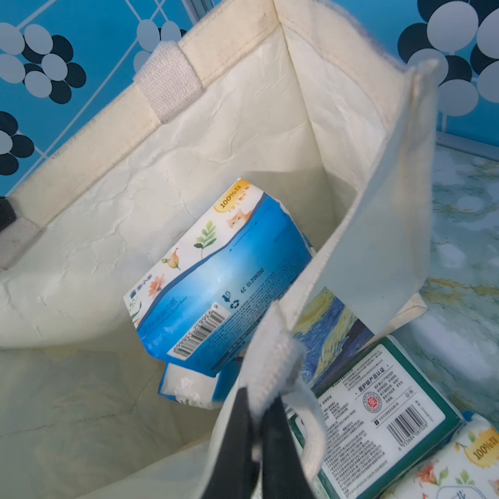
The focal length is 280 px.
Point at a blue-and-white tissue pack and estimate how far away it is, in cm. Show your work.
Pixel: (197, 304)
Edges: (151, 355), (289, 214)
Apparent size = √((289 - 151)² + (355 - 214)²) = 197 px
True size ≈ 13.5 cm
Distance from the camera = focal length · true size / apparent size = 280 · 13.5 / 197 = 19.2 cm
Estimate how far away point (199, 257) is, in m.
0.206
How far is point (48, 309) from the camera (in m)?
0.240
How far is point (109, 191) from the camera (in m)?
0.213
